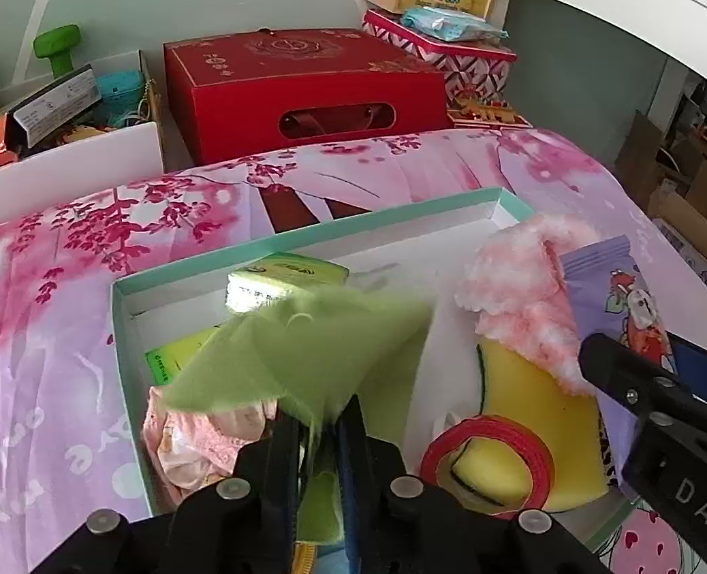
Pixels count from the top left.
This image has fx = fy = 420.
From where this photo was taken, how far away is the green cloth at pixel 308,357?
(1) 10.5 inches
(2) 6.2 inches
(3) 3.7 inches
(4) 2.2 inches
(3)

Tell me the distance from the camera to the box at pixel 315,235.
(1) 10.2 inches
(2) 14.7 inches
(1)

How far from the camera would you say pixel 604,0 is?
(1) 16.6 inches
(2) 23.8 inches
(1)

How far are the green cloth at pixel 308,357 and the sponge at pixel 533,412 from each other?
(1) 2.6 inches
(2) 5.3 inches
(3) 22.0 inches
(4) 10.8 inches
(2)

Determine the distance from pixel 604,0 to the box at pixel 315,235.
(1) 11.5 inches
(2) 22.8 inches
(2)

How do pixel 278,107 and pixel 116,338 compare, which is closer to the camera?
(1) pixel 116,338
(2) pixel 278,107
(1)

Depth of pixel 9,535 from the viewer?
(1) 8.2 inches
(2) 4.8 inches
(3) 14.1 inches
(2)

